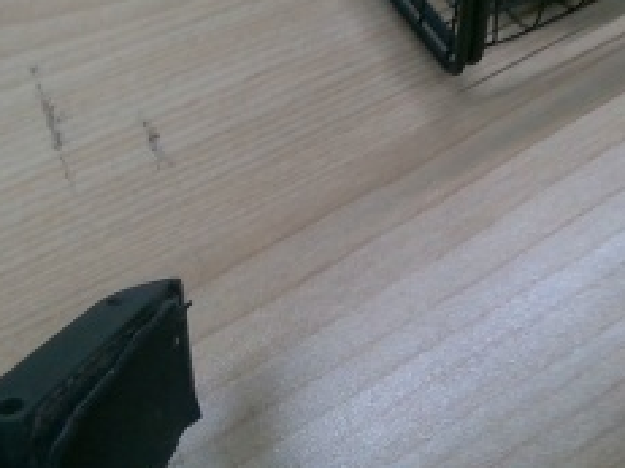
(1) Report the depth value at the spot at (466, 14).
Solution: around 0.122 metres
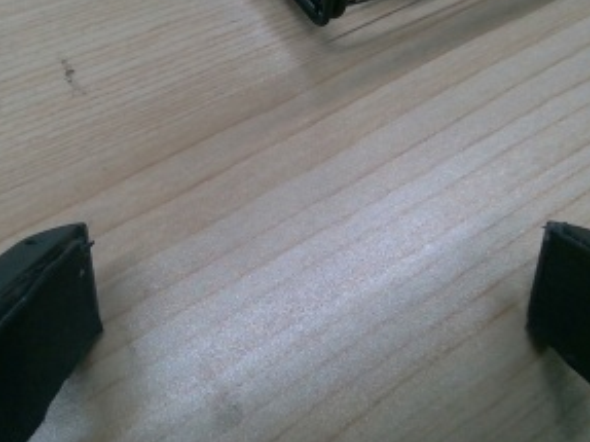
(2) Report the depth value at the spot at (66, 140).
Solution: around 0.116 metres
